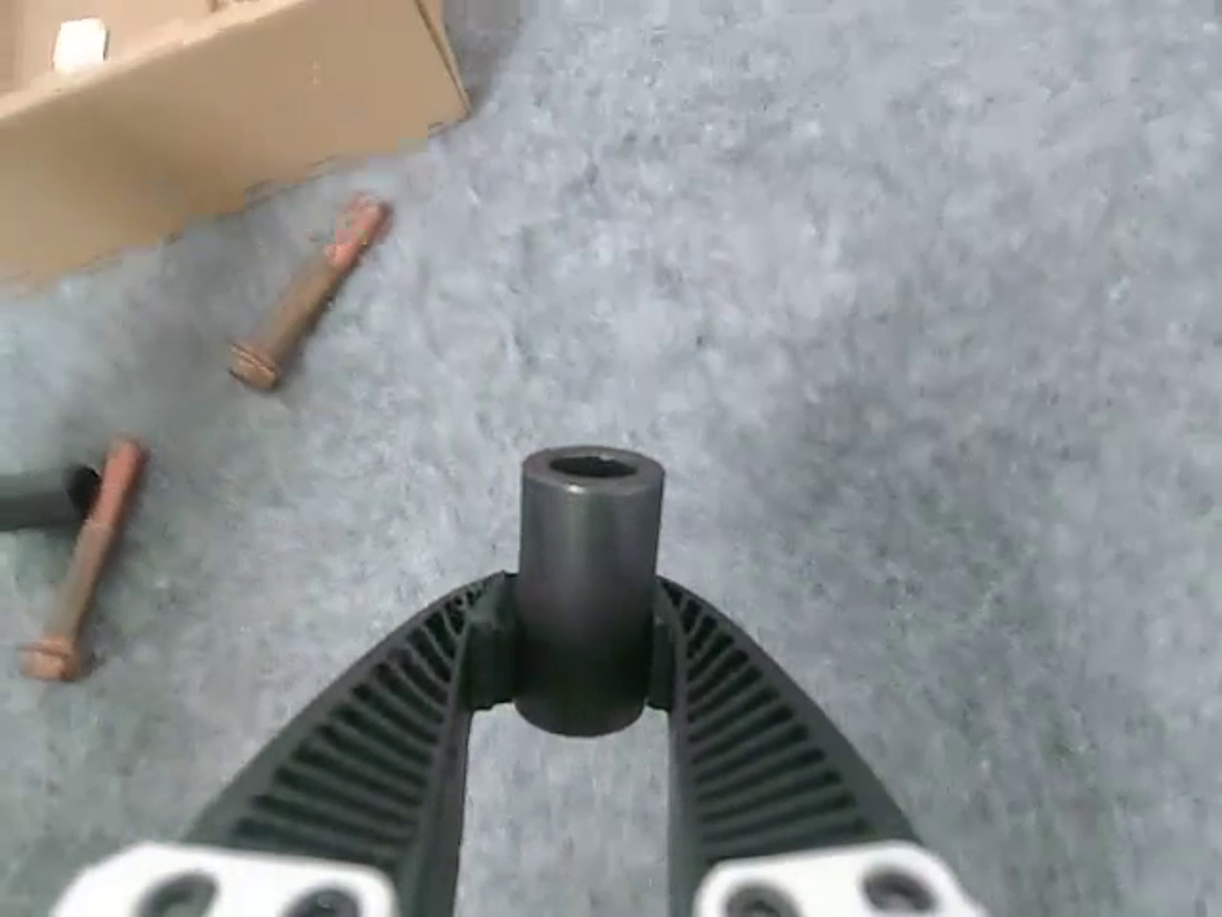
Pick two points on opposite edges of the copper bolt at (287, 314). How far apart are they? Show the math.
Real span ≈ 7.5 cm
Edges: (242, 381), (368, 196)
Apparent span = √((368 − 242)² + (381 − 196)²) = 224 px
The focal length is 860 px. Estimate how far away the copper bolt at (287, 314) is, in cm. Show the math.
Distance = focal length × real span ÷ apparent span = 860 × 7.5 ÷ 224 = 28.8 cm
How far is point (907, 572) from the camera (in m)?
0.235
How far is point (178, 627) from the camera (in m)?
0.259
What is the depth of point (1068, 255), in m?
0.258
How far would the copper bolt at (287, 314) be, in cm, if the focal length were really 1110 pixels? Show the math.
Distance = focal length × real span ÷ apparent span = 1110 × 7.5 ÷ 224 = 37.2 cm
